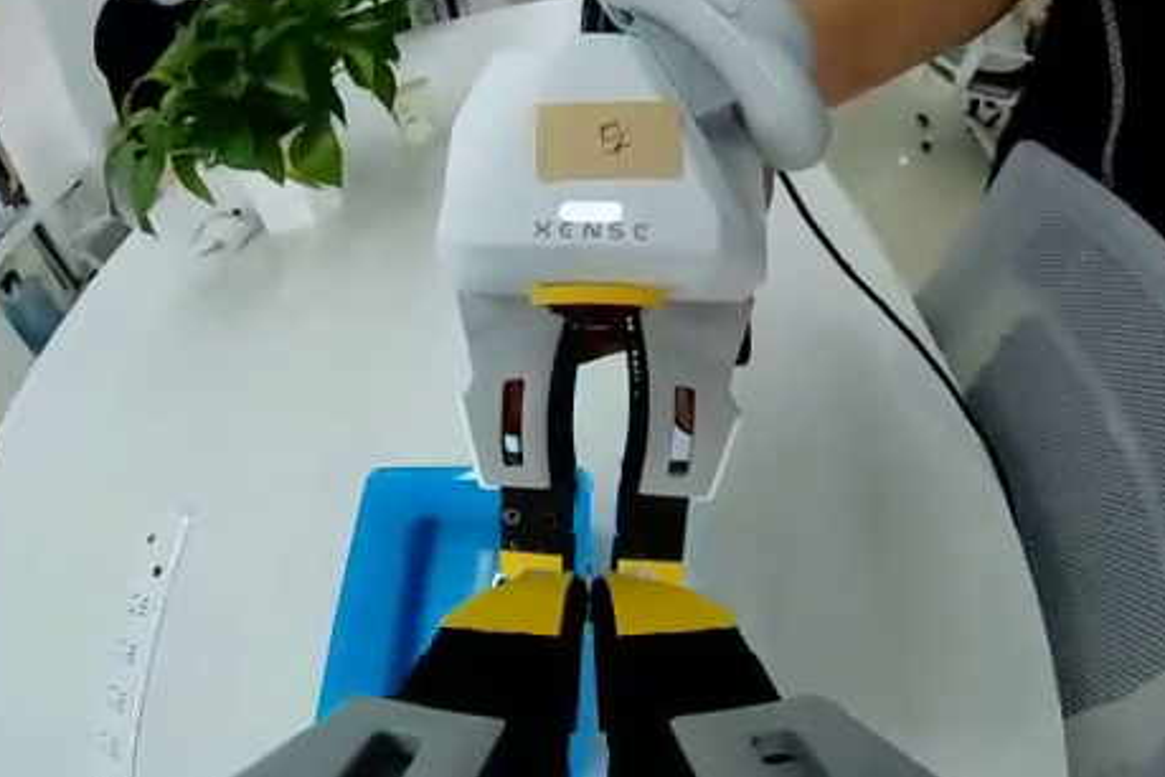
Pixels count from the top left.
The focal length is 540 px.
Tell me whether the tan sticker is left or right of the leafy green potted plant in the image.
right
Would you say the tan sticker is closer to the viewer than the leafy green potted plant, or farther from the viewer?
closer
